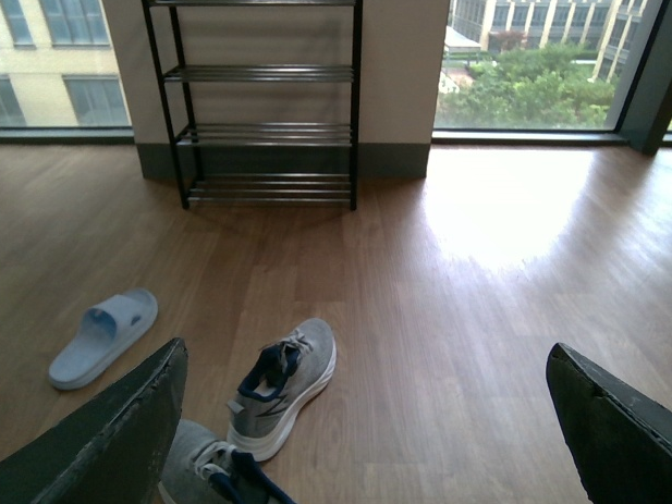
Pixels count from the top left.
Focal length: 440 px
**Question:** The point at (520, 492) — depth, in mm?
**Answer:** 574

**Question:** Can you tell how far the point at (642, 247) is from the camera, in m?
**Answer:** 1.104

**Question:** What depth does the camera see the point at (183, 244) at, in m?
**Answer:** 1.062

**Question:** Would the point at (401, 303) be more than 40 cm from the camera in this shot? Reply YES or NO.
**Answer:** YES

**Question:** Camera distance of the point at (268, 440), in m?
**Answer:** 0.584

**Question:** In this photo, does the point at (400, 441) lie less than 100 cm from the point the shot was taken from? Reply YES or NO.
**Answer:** YES

